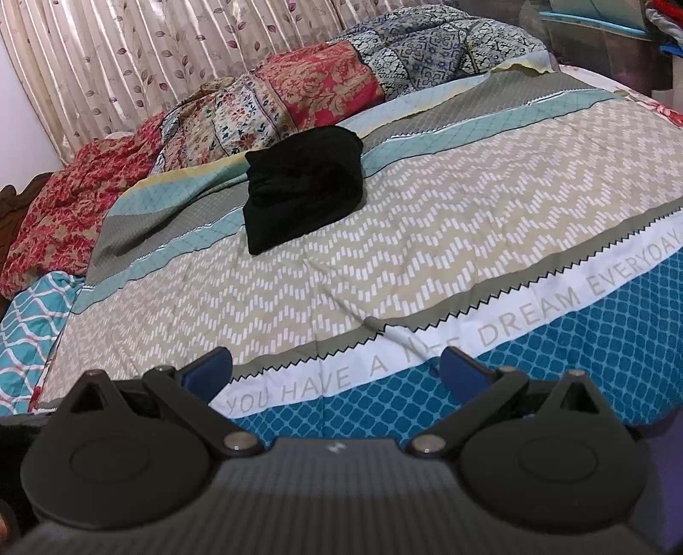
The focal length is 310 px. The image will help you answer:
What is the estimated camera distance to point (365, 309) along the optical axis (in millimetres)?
301

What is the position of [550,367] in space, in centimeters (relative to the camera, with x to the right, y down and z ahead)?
(15.3, 6.6, 18.4)

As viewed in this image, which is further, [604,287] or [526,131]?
[526,131]

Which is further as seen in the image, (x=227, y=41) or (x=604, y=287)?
(x=227, y=41)

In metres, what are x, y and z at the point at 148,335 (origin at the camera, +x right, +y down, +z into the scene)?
(-0.274, 0.089, 0.407)

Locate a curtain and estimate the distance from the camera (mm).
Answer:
[127,64], 918 mm

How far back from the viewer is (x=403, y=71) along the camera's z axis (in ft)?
2.160

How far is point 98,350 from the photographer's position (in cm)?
44.6

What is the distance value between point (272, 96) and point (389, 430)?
2.392 ft

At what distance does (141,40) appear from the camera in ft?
2.831

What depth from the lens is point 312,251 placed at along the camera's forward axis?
41.4 centimetres

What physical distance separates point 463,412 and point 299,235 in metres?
0.401

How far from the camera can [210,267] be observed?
0.475 metres

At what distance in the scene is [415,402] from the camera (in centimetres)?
21.6

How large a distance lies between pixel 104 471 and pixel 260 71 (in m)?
1.053

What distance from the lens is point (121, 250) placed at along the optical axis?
737 mm

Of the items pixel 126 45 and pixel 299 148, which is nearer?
pixel 299 148

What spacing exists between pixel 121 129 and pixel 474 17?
4.881 ft
